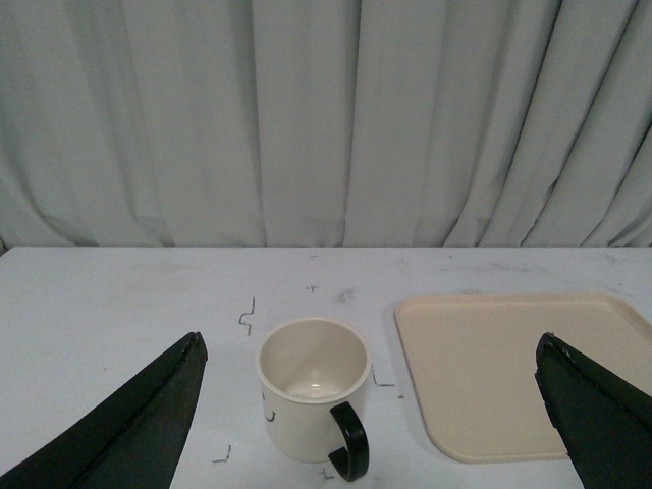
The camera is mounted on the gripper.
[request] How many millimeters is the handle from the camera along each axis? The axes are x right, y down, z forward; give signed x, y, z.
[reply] (16, 141, 271)
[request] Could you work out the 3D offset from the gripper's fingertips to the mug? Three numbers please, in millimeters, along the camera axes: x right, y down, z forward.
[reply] (-20, 86, 288)
